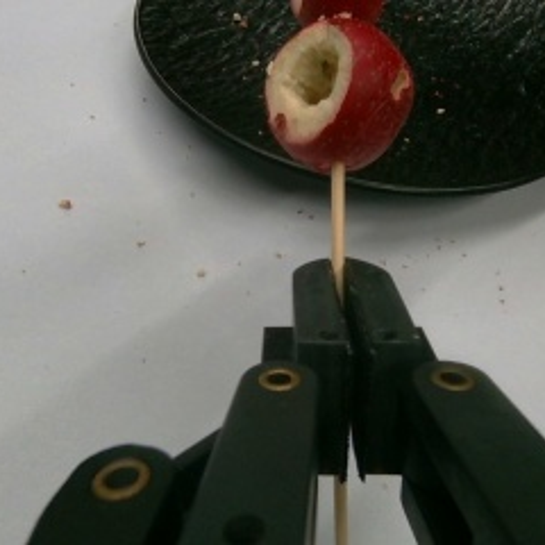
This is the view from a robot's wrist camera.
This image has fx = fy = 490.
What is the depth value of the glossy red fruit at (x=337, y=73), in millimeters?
89
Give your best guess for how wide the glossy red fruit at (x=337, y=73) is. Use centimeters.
2.7
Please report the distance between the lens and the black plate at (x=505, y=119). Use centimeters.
20.7
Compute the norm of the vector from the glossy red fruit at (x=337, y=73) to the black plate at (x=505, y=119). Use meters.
0.146
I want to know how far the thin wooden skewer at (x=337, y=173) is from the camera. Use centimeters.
9.9
